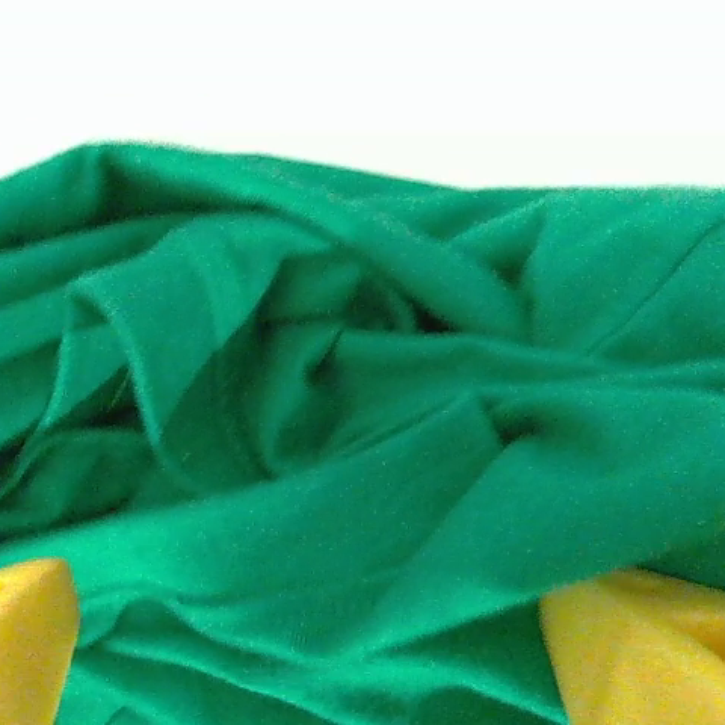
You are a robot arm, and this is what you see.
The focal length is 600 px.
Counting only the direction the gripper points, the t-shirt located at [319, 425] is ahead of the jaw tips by 0.8 inches.
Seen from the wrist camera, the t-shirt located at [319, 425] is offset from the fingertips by 0.1 inches right.
